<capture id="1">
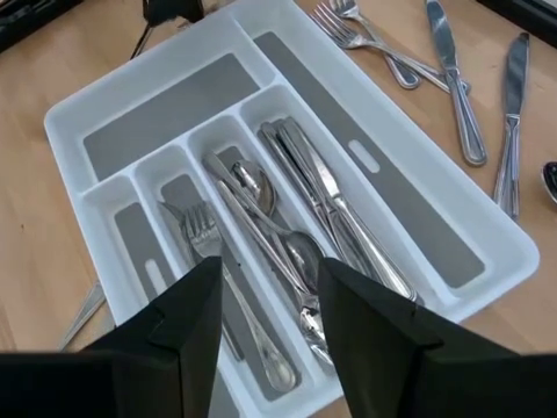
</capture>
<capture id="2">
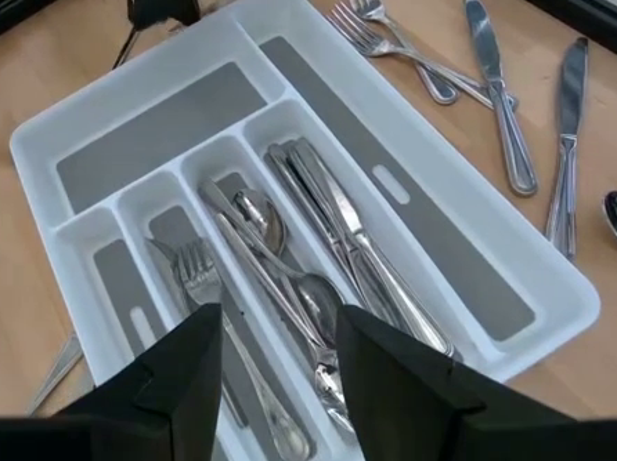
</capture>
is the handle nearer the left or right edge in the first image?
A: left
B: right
B
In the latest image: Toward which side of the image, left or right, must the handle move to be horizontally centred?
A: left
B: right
A
